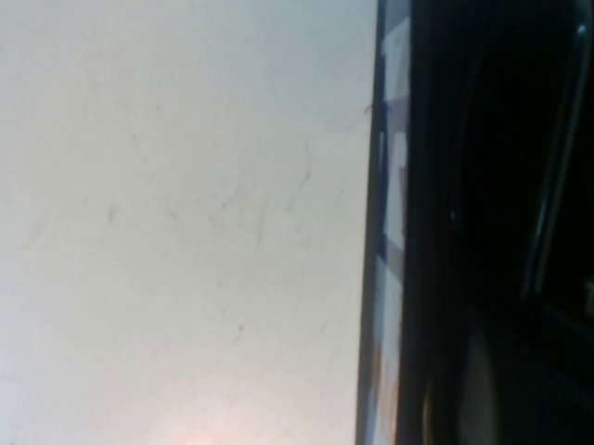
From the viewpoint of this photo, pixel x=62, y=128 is 14.8 cm away.
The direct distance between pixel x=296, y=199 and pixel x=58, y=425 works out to 9.4 cm.
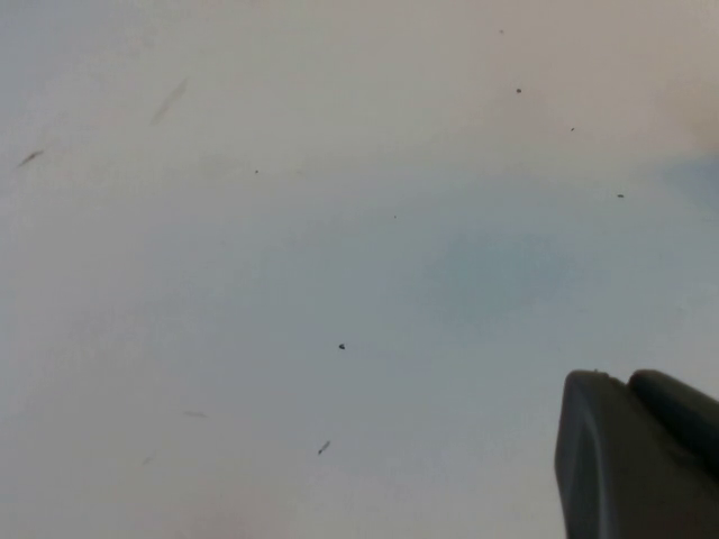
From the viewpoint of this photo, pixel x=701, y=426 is 9.1 cm away.
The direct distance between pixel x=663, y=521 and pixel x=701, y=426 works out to 2.7 cm.
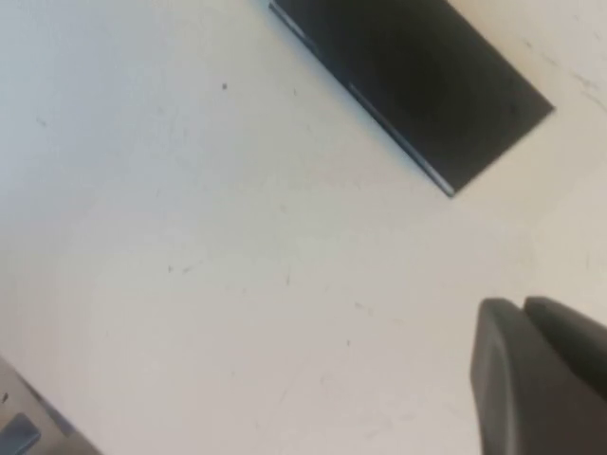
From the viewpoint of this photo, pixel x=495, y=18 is 34.5 cm away.
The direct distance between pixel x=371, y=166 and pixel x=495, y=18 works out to 11.3 cm.
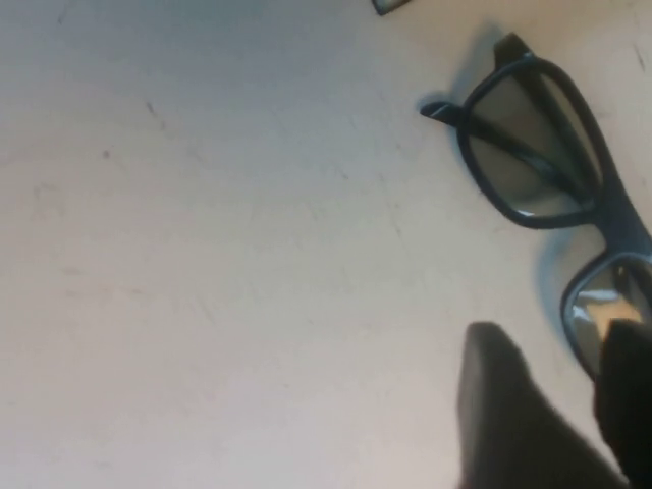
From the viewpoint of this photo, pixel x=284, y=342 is 23.8 cm away.
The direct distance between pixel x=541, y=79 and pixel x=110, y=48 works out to 15.9 cm.
